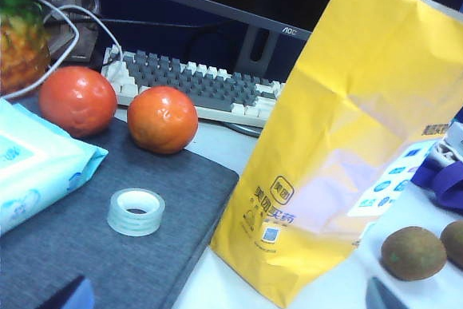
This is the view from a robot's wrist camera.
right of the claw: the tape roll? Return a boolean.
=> false
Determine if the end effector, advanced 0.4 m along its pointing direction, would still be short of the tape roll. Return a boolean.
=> false
